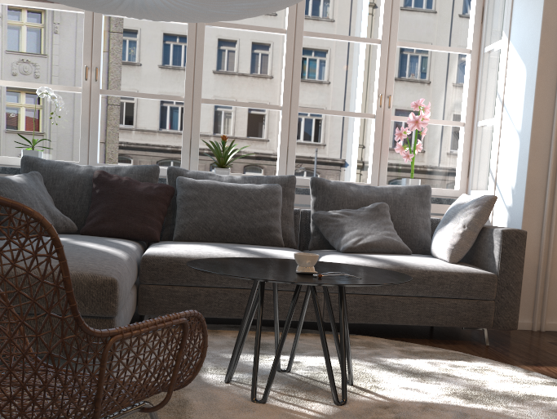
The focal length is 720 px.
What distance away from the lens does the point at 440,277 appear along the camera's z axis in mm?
3830

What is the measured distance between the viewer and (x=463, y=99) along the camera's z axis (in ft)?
111

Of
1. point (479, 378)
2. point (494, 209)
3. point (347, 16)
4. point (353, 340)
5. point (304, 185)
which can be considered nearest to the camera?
point (479, 378)

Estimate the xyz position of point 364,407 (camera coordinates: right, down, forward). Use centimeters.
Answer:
(31, 71, 251)

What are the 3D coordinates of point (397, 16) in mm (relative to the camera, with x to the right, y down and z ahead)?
(863, -1383, 5322)

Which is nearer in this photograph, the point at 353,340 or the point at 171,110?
the point at 353,340

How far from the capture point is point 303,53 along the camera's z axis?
192ft

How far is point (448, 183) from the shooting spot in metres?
53.5

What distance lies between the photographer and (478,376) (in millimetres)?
3080

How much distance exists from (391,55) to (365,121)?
50.6 m

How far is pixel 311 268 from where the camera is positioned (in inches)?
101

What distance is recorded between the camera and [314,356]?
130 inches

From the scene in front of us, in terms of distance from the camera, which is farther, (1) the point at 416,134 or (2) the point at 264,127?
(2) the point at 264,127

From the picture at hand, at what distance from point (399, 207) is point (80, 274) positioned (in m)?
2.51

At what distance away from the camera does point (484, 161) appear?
95.2 ft

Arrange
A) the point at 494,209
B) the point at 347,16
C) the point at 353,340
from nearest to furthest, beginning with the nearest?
the point at 353,340 → the point at 494,209 → the point at 347,16

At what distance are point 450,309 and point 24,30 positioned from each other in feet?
203

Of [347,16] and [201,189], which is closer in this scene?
[201,189]

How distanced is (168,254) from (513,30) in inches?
111

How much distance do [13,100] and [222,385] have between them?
62134 millimetres

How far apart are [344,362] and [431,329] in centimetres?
186

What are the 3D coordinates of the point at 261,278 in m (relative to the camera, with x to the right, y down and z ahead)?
(-0.06, 0.22, 2.34)

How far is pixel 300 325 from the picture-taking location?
2920mm
